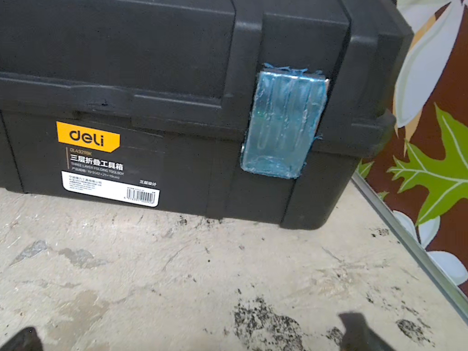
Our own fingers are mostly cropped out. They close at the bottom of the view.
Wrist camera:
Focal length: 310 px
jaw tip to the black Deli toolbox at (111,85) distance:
17 cm.
